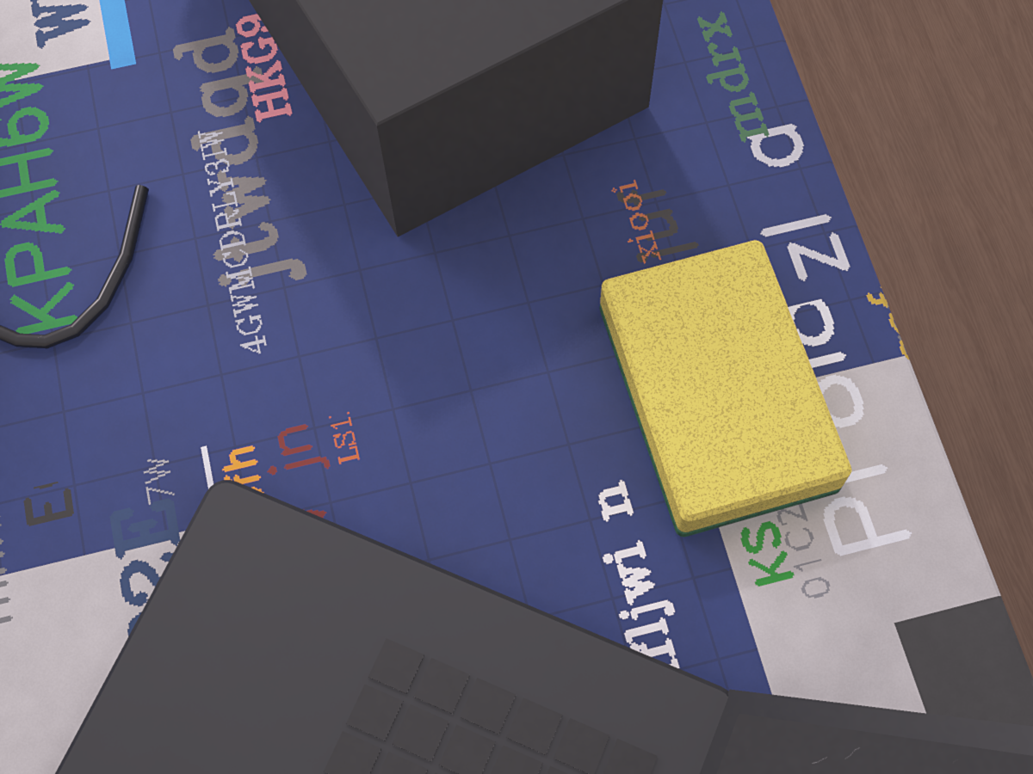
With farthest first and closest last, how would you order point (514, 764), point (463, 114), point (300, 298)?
point (300, 298) > point (463, 114) > point (514, 764)

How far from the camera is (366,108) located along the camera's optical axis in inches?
21.62

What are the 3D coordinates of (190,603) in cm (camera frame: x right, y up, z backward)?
(-12.6, -8.4, -55.8)

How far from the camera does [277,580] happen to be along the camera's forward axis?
561 millimetres

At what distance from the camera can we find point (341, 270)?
62.5 centimetres

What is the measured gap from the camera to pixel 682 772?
0.53m

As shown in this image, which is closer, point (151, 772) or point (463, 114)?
point (151, 772)

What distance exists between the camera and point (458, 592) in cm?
55.9

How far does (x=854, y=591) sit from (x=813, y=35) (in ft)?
3.65

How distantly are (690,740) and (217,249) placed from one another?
0.947ft

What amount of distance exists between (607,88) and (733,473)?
0.580 ft

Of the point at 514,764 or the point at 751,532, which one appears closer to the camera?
the point at 514,764

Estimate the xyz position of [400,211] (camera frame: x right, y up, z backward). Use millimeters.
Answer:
(-49, 74, -612)

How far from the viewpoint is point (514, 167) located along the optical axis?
0.63 metres

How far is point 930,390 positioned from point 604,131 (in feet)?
2.79

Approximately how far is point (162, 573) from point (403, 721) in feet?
0.38

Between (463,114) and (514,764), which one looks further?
(463,114)

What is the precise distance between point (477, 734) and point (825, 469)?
6.61 inches

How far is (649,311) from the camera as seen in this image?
58.8 centimetres

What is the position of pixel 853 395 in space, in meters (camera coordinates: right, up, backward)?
(0.140, -0.003, -0.600)

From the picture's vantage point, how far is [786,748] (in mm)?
502

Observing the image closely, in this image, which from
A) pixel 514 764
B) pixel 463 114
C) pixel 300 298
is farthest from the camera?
pixel 300 298

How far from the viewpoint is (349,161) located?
644 mm
